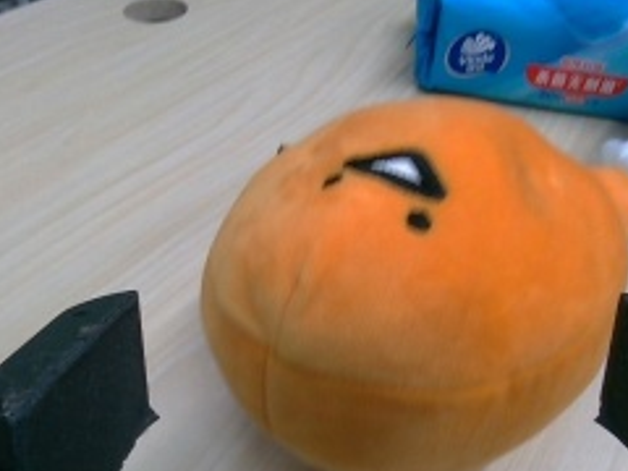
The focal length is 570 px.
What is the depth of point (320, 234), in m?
0.13
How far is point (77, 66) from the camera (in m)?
0.38
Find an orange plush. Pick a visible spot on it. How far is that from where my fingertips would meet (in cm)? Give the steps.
Where the fingertips would meet: at (372, 320), depth ≈ 11.4 cm
Orange plush: at (419, 262), depth ≈ 12.9 cm
Forward = object depth - fingertip depth = 12.9 - 11.4 = 1.5 cm
Right of the fingertips ≈ 1.2 cm
Down from the fingertips ≈ -1.2 cm
Distance = √(forward² + right² + down²) = √(1.5² + 1.2² + (-1.2)²) = 2.3 cm
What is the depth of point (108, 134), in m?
0.33
